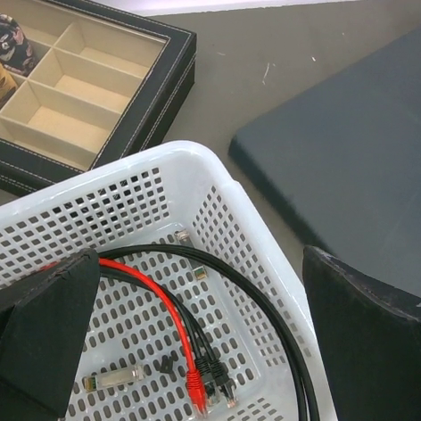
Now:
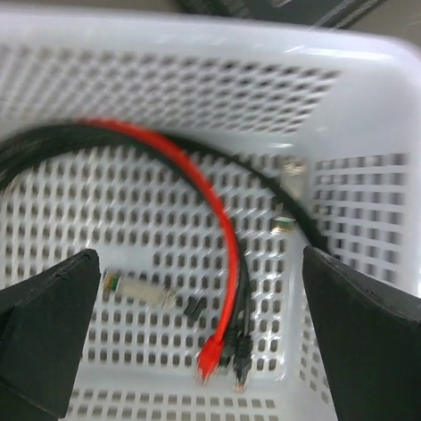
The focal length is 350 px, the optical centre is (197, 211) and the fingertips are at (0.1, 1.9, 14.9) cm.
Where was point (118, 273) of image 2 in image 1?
[93, 374]
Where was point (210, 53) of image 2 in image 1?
[87, 190]
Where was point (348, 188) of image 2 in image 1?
[210, 224]
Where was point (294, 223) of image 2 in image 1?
[204, 267]
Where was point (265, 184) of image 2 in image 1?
[170, 253]
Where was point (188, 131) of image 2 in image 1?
[107, 245]
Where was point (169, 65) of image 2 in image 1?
[70, 208]
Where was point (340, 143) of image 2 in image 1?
[191, 204]
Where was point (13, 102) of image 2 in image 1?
out of view
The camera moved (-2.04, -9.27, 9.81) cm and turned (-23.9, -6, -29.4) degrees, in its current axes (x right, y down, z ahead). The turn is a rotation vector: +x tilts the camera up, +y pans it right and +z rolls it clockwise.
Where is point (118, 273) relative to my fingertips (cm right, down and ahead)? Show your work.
In image 1: (93, 374)
Lens distortion: small
Corrected for the turn = (93, 374) rotated by (23.9, 6, 29.4) degrees = (111, 166)
Disparity in y = 166 - 273 = -107 px
Pixels from centre = 166 - 211 = -45 px
Depth = (focal length * move down - pixels from centre * move ahead) / disparity = (350 * (-9.27) - (-45) * 9.81) / (-107) = (-3244.5 - (-441.45)) / (-107) = -2803.05 / (-107) = 26.2 cm
Right of the camera = (x - centre x) * depth / focal length = (118 - 197) * 26.2 / 350 = -5.9 cm
Down from the camera = (y - centre y) * depth / focal length = (273 - 211) * 26.2 / 350 = 4.6 cm
From the fingertips = (right, down, depth) - fingertips = (-5.9, 4.6, 26.2) - (0.1, 1.9, 14.9) = (-6.0, 2.7, 11.3) cm
Is that point where the fingertips would close? no
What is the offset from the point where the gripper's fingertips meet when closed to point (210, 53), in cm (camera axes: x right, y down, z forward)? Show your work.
In image 1: (87, 190)
Lens distortion: small
Corrected for the turn = (87, 190) rotated by (23.9, 6, 29.4) degrees = (179, -12)
Disparity in y = -12 - 53 = -65 px
Pixels from centre = -12 - 211 = -223 px
Depth = (focal length * move down - pixels from centre * move ahead) / disparity = (350 * (-9.27) - (-223) * 9.81) / (-65) = (-3244.5 - (-2187.63)) / (-65) = -1056.87 / (-65) = 16.3 cm
Right of the camera = (x - centre x) * depth / focal length = (210 - 197) * 16.3 / 350 = 0.6 cm
Down from the camera = (y - centre y) * depth / focal length = (53 - 211) * 16.3 / 350 = -7.4 cm
From the fingertips = (right, down, depth) - fingertips = (0.6, -7.4, 16.3) - (0.1, 1.9, 14.9) = (0.5, -9.3, 1.4) cm
Is that point where the fingertips would close? no
